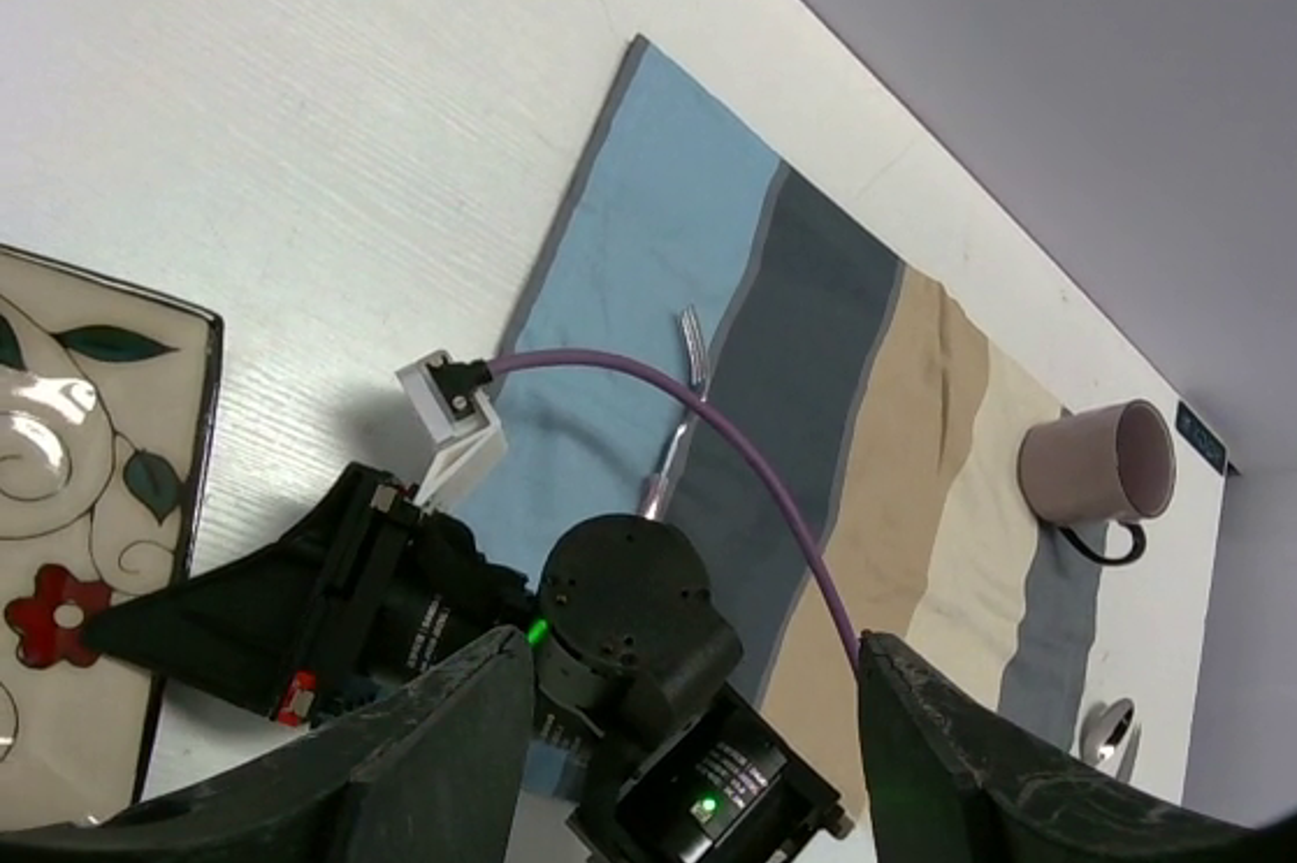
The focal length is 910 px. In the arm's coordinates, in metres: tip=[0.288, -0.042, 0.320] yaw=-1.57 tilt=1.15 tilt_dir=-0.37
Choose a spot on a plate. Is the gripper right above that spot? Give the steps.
Plate: at (47, 567)
Going straight down, the gripper lands at: (307, 660)
Error right in the image ~ -0.077 m
Error up in the image ~ 0.034 m
Image right, in the arm's axes = (cos(yaw), sin(yaw)) = (cos(-1.57), sin(-1.57)) = (0.001, -1.000)
Image up, in the arm's axes = (-sin(yaw), cos(yaw)) = (1.000, 0.001)
Move = error right * image right + error up * image up = -0.077 * (0.001, -1.000) + 0.034 * (1.000, 0.001) = (0.034, 0.077) m
Target = tip + move = (0.288, -0.042) + (0.034, 0.077) = (0.322, 0.035) m
Distance to move = sqrt(0.034**2 + 0.077**2) = 0.084 m
Lined up (within 0.02 m)? 0.084 >= 0.02, so no
